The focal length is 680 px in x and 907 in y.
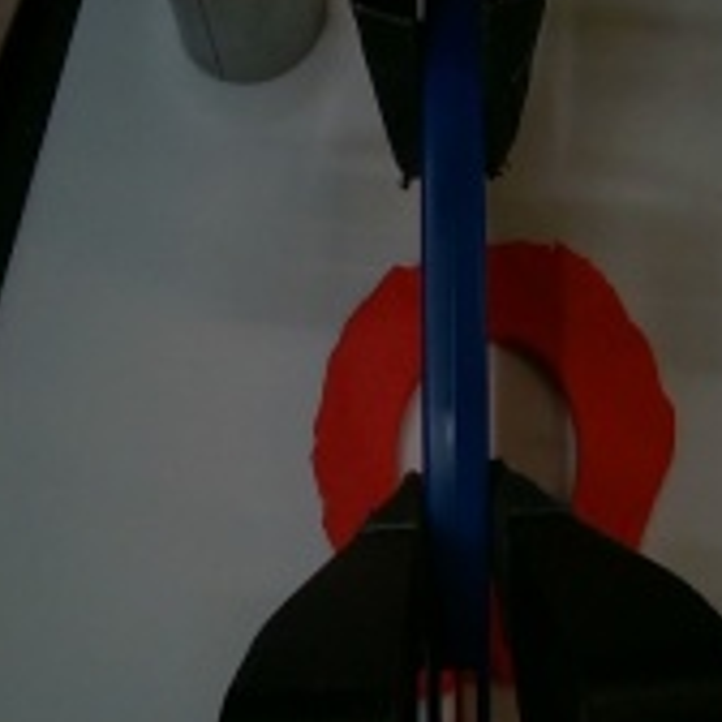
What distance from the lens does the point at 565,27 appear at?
23.8 centimetres

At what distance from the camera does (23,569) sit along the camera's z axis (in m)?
0.199

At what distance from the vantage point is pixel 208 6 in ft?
0.729

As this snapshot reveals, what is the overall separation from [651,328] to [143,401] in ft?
0.511

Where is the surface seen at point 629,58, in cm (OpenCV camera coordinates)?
(9.5, -8.1, 23.2)

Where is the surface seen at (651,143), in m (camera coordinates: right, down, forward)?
(0.098, -0.055, 0.221)

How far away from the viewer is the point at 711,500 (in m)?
0.184

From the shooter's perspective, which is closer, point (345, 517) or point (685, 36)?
point (345, 517)

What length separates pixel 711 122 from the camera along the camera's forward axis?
0.726ft

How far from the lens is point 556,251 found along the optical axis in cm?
20.7

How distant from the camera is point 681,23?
234 millimetres

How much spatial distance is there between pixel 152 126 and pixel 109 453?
87mm

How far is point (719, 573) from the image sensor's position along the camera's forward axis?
0.582 feet

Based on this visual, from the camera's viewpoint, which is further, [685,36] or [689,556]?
[685,36]

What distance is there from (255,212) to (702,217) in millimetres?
146

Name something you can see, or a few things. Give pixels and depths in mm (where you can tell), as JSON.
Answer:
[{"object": "dough", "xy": [599, 380], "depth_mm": 192}, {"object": "blue handle", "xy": [444, 272]}]

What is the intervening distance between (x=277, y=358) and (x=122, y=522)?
0.056 m

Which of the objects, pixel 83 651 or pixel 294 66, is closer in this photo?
pixel 83 651
